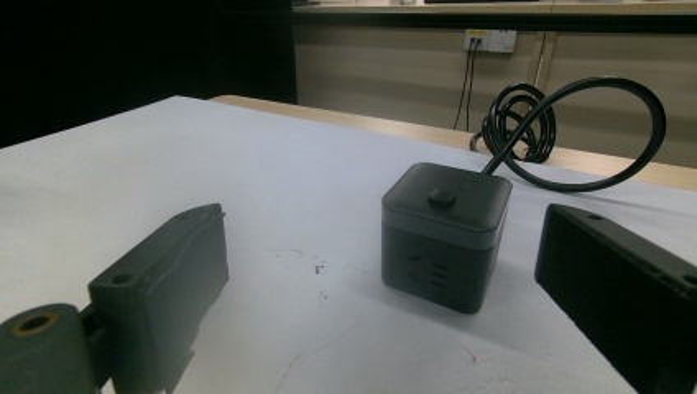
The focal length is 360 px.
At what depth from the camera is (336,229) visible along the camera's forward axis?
0.862ft

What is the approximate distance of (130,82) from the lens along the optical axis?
0.88 m

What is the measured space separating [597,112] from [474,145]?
1111 millimetres

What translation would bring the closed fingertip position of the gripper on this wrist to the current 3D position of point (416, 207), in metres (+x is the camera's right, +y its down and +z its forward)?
(0.026, -0.001, 0.068)

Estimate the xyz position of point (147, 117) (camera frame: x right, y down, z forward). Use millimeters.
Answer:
(-290, -114, 513)

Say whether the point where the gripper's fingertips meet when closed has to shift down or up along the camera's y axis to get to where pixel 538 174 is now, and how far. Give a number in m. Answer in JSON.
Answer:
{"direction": "up", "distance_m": 0.026}

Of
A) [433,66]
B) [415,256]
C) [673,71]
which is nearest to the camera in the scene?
[415,256]

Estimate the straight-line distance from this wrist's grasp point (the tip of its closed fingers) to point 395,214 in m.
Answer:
0.07

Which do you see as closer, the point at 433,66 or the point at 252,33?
the point at 252,33

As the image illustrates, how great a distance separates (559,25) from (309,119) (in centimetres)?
79.6

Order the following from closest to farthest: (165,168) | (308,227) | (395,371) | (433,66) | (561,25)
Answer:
(395,371)
(308,227)
(165,168)
(561,25)
(433,66)

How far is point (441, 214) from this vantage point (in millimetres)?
174

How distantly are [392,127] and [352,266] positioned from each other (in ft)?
1.01

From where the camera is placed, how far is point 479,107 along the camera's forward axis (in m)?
1.40

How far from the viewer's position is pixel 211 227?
0.07 meters

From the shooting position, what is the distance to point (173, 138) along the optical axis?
437 millimetres

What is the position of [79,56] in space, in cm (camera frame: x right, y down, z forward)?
(-58.9, -30.8, 77.8)

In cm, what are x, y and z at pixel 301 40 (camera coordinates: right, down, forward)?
(-21.5, -72.8, 165.7)

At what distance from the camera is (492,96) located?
135.4 cm

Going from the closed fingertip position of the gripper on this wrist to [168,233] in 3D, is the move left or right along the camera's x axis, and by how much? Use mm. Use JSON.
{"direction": "left", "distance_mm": 42}

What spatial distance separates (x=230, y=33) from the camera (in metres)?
1.10

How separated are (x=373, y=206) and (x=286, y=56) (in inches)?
46.53

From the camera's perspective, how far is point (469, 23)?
100.4 centimetres

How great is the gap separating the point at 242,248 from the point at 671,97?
1408 mm

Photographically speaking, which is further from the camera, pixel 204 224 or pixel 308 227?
pixel 308 227

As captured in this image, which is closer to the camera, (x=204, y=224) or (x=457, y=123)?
(x=204, y=224)

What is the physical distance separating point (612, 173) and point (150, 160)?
483 millimetres
